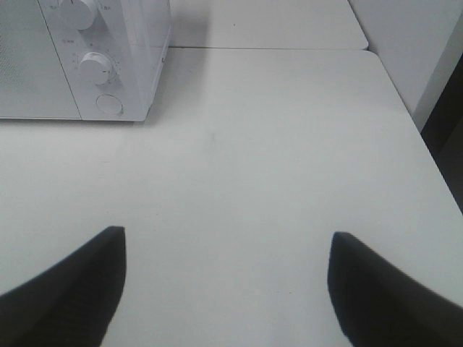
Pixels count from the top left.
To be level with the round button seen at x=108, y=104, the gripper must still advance 40cm.
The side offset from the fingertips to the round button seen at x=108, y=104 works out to 16cm left.
